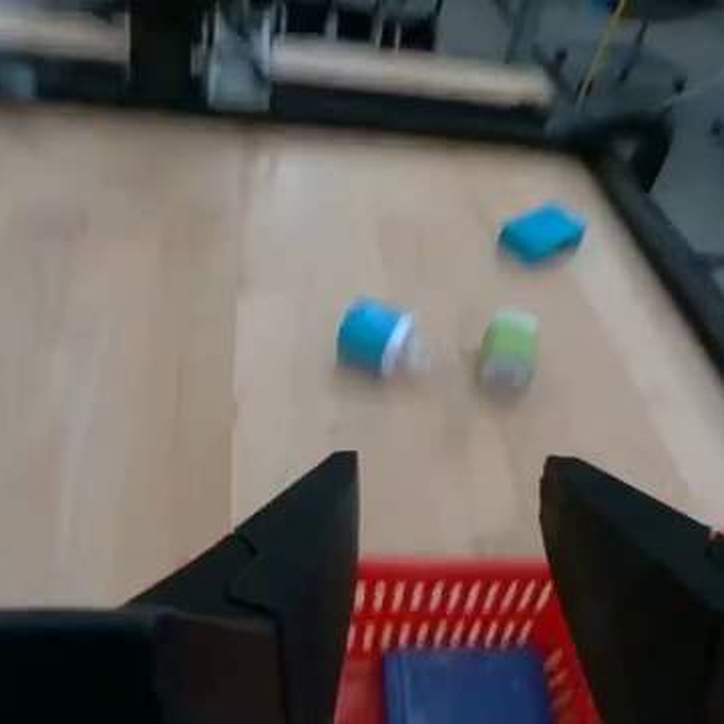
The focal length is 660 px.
(1) Is the gripper's left side, from the camera's view, the side facing the small green block seen at <507, 348>?
Solution: No.
(2) A vertical partition drawn in the image halfway between the light blue cylinder seen at <375, 336> and the small green block seen at <507, 348> splits the picture in two. Which part holds the light blue cylinder seen at <375, 336>: right or left?
Solution: Left.
